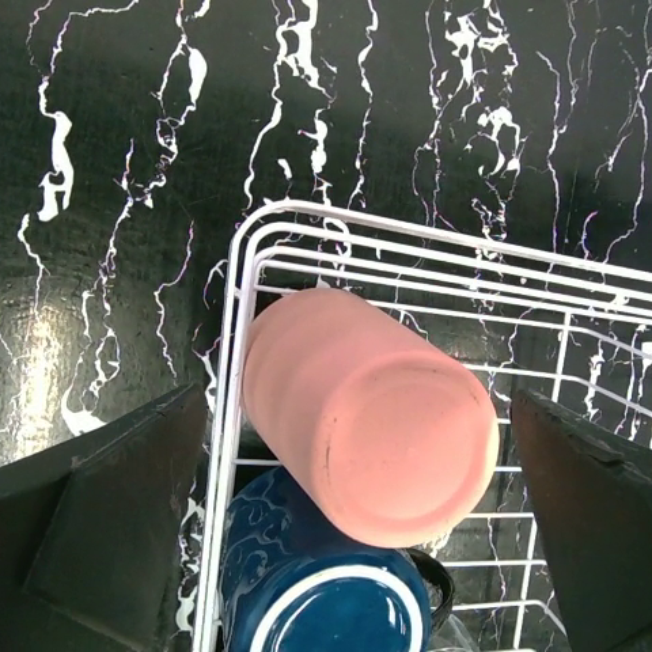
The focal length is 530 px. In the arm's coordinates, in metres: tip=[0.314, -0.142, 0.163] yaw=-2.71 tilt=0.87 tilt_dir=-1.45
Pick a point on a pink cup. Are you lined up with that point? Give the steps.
Pink cup: pixel (372, 417)
Where the gripper would land, going straight down: (360, 399)
Error right in the picture ≈ 0.003 m
Error up in the picture ≈ -0.005 m
Picture right, in the arm's axes = (cos(yaw), sin(yaw)) = (cos(-2.71), sin(-2.71)) = (-0.908, -0.418)
Picture up, in the arm's axes = (-sin(yaw), cos(yaw)) = (0.418, -0.908)
Move = error right · picture right + error up · picture up = 0.003 · (-0.908, -0.418) + (-0.005) · (0.418, -0.908) = (-0.005, 0.003) m
New position = tip + move = (0.314, -0.142) + (-0.005, 0.003) = (0.309, -0.139) m
Distance to move = √((-0.005)² + 0.003²) = 0.006 m
Lined up (within 0.02 m)? 0.006 < 0.02, so yes
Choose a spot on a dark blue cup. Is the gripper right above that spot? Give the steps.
Dark blue cup: pixel (303, 587)
Where the gripper would land, going straight down: (360, 399)
Error right in the picture ≈ -0.005 m
Error up in the picture ≈ -0.078 m
Picture right, in the arm's axes = (cos(yaw), sin(yaw)) = (cos(-2.71), sin(-2.71)) = (-0.908, -0.418)
Picture up, in the arm's axes = (-sin(yaw), cos(yaw)) = (0.418, -0.908)
Move = error right · picture right + error up · picture up = -0.005 · (-0.908, -0.418) + (-0.078) · (0.418, -0.908) = (-0.028, 0.073) m
New position = tip + move = (0.314, -0.142) + (-0.028, 0.073) = (0.286, -0.069) m
Distance to move = √((-0.028)² + 0.073²) = 0.078 m
Lined up (within 0.02 m)? 0.078 ≥ 0.02, so no
